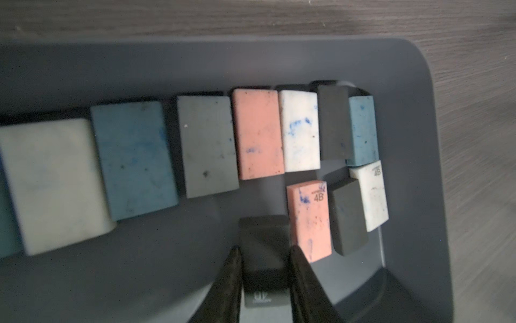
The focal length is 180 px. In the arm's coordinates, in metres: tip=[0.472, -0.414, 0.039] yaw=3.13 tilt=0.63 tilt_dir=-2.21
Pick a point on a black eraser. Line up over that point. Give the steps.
Black eraser: at (263, 237)
Where the gripper would land: (262, 257)
Gap right in the picture ≈ -0.004 m
Gap up in the picture ≈ 0.014 m
Picture right, in the arm's axes = (cos(yaw), sin(yaw)) = (cos(3.13), sin(3.13)) = (-1.000, 0.012)
Picture up, in the arm's axes = (-sin(yaw), cos(yaw)) = (-0.012, -1.000)
Move = gap right × picture right + gap up × picture up = -0.004 × (-1.000, 0.012) + 0.014 × (-0.012, -1.000) = (0.004, -0.014) m
New position = tip + move = (0.472, -0.414) + (0.004, -0.014) = (0.476, -0.428) m
Distance to move = √(0.004² + (-0.014)²) = 0.015 m
Already lined up (within 0.02 m)? 0.015 < 0.02, so yes
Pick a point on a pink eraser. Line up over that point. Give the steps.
Pink eraser: at (308, 221)
Where the gripper would land: (262, 257)
Gap right in the picture ≈ 0.031 m
Gap up in the picture ≈ 0.013 m
Picture right, in the arm's axes = (cos(yaw), sin(yaw)) = (cos(3.13), sin(3.13)) = (-1.000, 0.012)
Picture up, in the arm's axes = (-sin(yaw), cos(yaw)) = (-0.012, -1.000)
Move = gap right × picture right + gap up × picture up = 0.031 × (-1.000, 0.012) + 0.013 × (-0.012, -1.000) = (-0.031, -0.013) m
New position = tip + move = (0.472, -0.414) + (-0.031, -0.013) = (0.441, -0.427) m
Distance to move = √((-0.031)² + (-0.013)²) = 0.034 m
Already lined up (within 0.02 m)? 0.034 ≥ 0.02, so no
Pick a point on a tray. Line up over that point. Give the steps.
Tray: at (418, 140)
Where the gripper would land: (262, 257)
Gap right in the picture ≈ 0.101 m
Gap up in the picture ≈ 0.059 m
Picture right, in the arm's axes = (cos(yaw), sin(yaw)) = (cos(3.13), sin(3.13)) = (-1.000, 0.012)
Picture up, in the arm's axes = (-sin(yaw), cos(yaw)) = (-0.012, -1.000)
Move = gap right × picture right + gap up × picture up = 0.101 × (-1.000, 0.012) + 0.059 × (-0.012, -1.000) = (-0.102, -0.058) m
New position = tip + move = (0.472, -0.414) + (-0.102, -0.058) = (0.370, -0.472) m
Distance to move = √((-0.102)² + (-0.058)²) = 0.117 m
Already lined up (within 0.02 m)? 0.117 ≥ 0.02, so no
